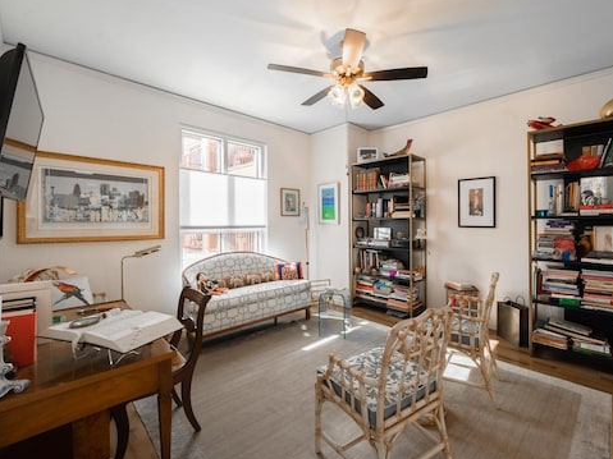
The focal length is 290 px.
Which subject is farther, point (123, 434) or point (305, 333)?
point (305, 333)

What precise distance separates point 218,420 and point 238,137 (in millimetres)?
3383

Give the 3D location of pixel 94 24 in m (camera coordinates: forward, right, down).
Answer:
(2.50, -1.61, -1.60)

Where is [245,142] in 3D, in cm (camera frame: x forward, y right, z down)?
(435, -82, -126)

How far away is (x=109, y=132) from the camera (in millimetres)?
3363

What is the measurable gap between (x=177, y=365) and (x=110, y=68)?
9.69 ft

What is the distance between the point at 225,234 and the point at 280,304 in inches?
51.4

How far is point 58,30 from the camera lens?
261 cm

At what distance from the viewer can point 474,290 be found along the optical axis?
3.33 metres

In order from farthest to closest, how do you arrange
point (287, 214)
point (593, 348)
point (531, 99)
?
1. point (287, 214)
2. point (531, 99)
3. point (593, 348)

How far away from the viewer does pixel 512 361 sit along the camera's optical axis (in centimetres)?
253

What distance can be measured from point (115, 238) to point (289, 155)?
101 inches

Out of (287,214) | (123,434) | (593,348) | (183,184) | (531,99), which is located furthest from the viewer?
(287,214)

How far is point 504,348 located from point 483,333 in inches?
49.5

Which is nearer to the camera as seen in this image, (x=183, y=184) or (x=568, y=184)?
(x=568, y=184)

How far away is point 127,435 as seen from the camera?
5.68 feet

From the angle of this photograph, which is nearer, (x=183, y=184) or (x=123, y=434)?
(x=123, y=434)

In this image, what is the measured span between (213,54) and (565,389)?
4.10m

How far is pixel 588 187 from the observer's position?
2.33 m

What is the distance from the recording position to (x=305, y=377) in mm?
2542

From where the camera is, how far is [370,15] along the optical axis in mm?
2046

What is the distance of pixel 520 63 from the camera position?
248 cm

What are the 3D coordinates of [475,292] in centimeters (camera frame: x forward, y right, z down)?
(333, 210, 77)
